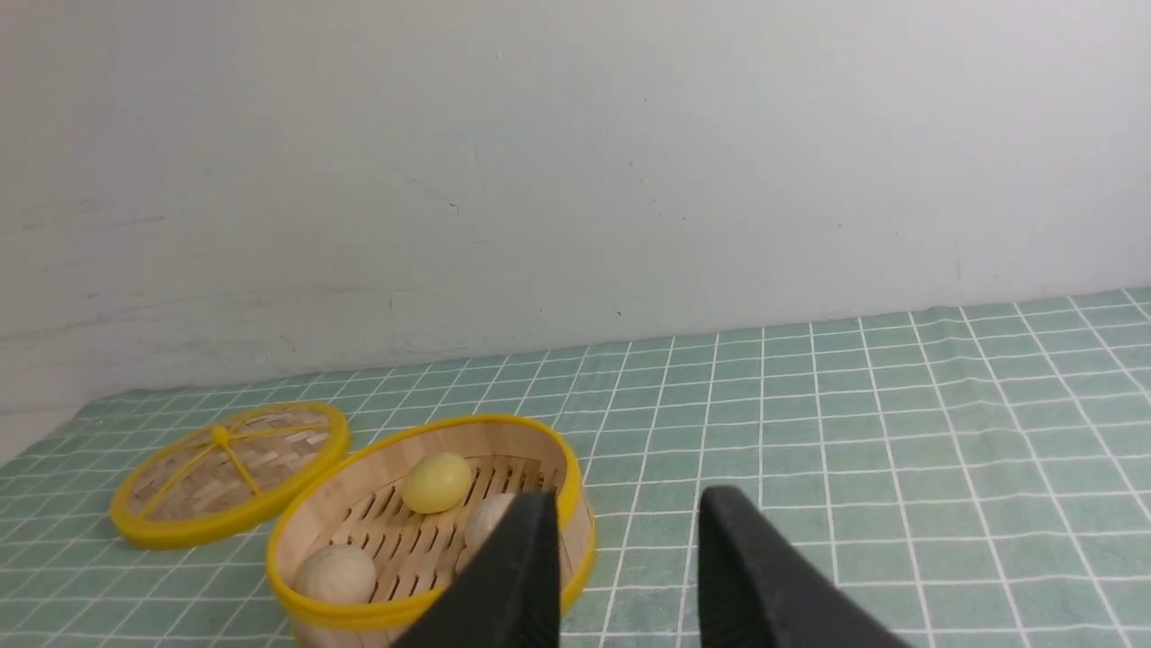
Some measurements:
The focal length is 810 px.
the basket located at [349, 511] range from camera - 0.657 metres.
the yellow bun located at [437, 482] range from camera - 0.612 metres.
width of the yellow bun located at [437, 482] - 0.055 metres.
